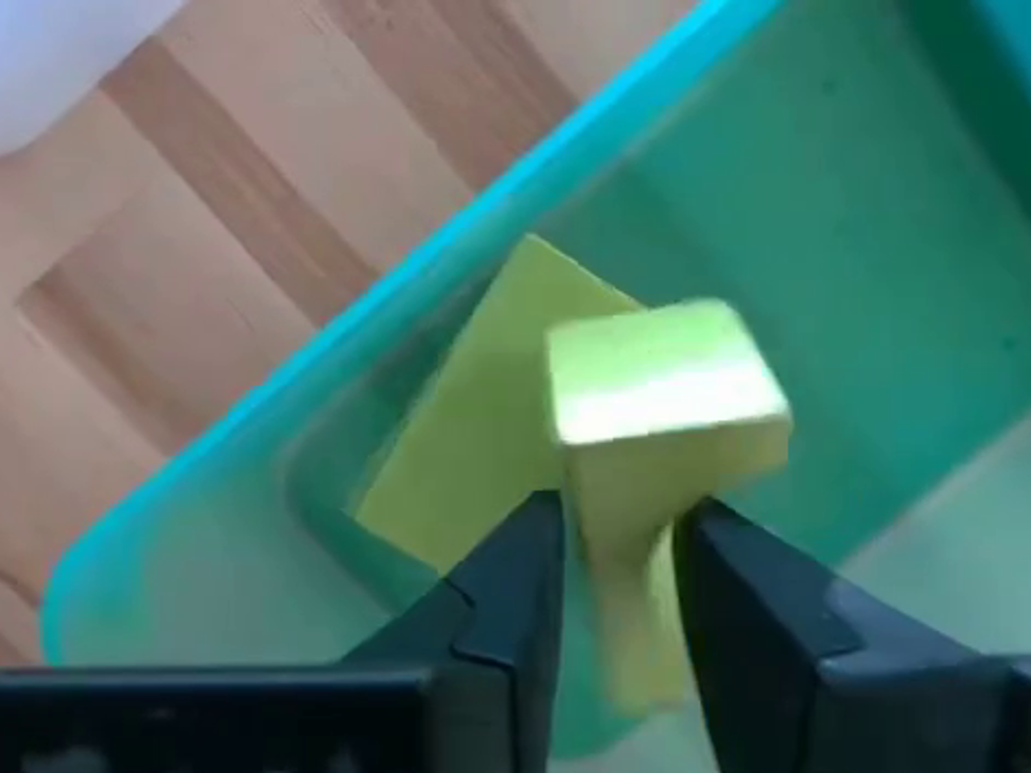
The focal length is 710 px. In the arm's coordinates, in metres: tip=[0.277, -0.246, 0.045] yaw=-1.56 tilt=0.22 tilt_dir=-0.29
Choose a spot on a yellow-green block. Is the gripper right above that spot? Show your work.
Yellow-green block: at (664, 417)
Where the gripper would land: (623, 518)
Offset right in the picture ≈ 0.002 m
Offset up in the picture ≈ 0.018 m
Picture right, in the arm's axes = (cos(yaw), sin(yaw)) = (cos(-1.56), sin(-1.56)) = (0.011, -1.000)
Picture up, in the arm's axes = (-sin(yaw), cos(yaw)) = (1.000, 0.011)
Move = offset right * picture right + offset up * picture up = 0.002 * (0.011, -1.000) + 0.018 * (1.000, 0.011) = (0.018, -0.002) m
Goal = tip + move = (0.277, -0.246) + (0.018, -0.002) = (0.295, -0.248) m
Distance to move = sqrt(0.018^2 + (-0.002)^2) = 0.018 m
Lined up (within 0.02 m)? 0.018 < 0.02, so yes
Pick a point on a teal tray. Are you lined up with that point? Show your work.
Teal tray: at (193, 526)
Where the gripper would land: (623, 518)
Offset right in the picture ≈ -0.088 m
Offset up in the picture ≈ -0.017 m
Picture right, in the arm's axes = (cos(yaw), sin(yaw)) = (cos(-1.56), sin(-1.56)) = (0.011, -1.000)
Picture up, in the arm's axes = (-sin(yaw), cos(yaw)) = (1.000, 0.011)
Move = offset right * picture right + offset up * picture up = -0.088 * (0.011, -1.000) + (-0.017) * (1.000, 0.011) = (-0.018, 0.088) m
Goal = tip + move = (0.277, -0.246) + (-0.018, 0.088) = (0.259, -0.158) m
Distance to move = sqrt((-0.018)^2 + 0.088^2) = 0.090 m
Lined up (within 0.02 m)? 0.090 >= 0.02, so no
